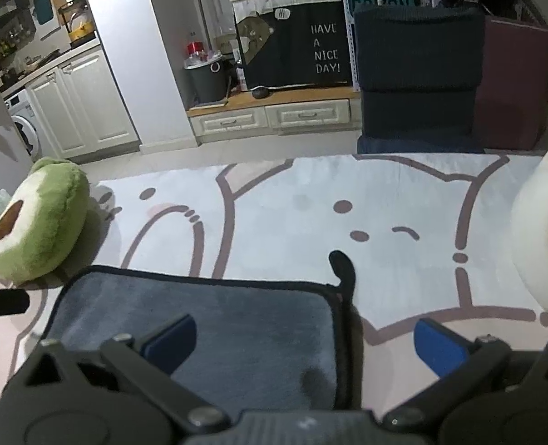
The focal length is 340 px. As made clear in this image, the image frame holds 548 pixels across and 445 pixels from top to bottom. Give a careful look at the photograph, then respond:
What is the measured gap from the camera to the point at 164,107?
2.006 metres

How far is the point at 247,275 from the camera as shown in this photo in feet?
0.983

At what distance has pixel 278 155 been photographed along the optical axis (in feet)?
6.106

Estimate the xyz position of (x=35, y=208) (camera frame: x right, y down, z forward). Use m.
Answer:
(-0.279, -0.020, 0.321)

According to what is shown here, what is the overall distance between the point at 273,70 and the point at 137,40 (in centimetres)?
84.6

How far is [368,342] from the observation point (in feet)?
0.747

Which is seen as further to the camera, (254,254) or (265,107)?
(265,107)

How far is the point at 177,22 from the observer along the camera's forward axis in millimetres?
1782

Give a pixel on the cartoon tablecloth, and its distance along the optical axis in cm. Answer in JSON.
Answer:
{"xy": [307, 215], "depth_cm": 34.1}

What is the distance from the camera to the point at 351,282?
0.268m

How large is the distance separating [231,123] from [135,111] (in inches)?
27.08

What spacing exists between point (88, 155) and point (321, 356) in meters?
2.749

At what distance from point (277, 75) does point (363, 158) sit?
5.431 feet

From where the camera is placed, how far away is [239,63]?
6.330ft

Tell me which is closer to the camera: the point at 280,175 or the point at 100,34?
the point at 280,175

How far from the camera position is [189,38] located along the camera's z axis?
192.3 cm

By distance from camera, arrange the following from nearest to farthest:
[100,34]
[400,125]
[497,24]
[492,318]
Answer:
[492,318] < [400,125] < [497,24] < [100,34]

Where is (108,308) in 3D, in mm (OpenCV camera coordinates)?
(-161, 79, 290)
